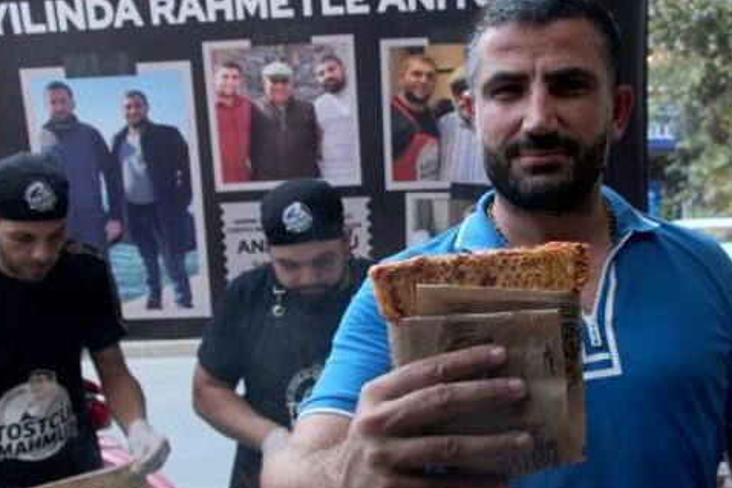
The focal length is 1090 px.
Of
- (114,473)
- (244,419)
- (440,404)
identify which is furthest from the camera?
(244,419)

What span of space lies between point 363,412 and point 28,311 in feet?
7.21

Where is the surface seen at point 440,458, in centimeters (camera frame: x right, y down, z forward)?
(8, 22, 111)

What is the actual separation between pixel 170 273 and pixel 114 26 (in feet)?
2.80

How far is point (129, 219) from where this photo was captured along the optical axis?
383cm

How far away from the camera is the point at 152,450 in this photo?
3.03 metres

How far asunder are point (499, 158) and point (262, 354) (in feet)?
6.23

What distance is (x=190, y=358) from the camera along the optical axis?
11884 millimetres

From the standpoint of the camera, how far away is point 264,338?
3391mm

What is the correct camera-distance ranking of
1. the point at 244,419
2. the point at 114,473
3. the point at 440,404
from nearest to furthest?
the point at 440,404 < the point at 114,473 < the point at 244,419

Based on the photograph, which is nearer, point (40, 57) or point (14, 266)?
point (14, 266)

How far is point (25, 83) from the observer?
376 centimetres

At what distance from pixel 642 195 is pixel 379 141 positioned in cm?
89

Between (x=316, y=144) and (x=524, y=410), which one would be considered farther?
(x=316, y=144)

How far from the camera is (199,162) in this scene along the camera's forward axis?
3751mm

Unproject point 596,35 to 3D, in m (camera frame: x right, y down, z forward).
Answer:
(0.35, -0.32, 1.66)

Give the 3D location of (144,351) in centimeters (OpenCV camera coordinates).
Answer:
(-243, 118, 1208)

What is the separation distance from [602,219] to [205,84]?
223 centimetres

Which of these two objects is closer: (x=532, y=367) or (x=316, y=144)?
(x=532, y=367)

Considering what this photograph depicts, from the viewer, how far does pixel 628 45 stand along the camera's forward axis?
342 centimetres

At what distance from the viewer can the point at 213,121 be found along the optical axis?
3.72 metres

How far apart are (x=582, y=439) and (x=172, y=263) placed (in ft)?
9.20

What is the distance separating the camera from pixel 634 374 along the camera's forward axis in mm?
1515
